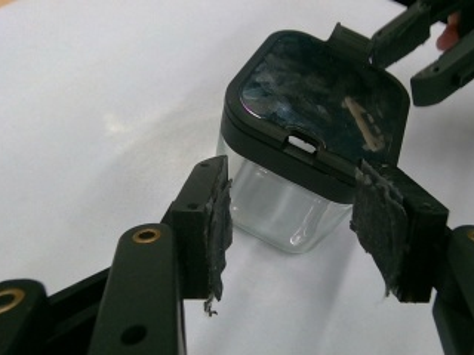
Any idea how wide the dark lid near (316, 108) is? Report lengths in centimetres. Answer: 7.6 cm
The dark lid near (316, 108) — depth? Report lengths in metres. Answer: 0.137 m
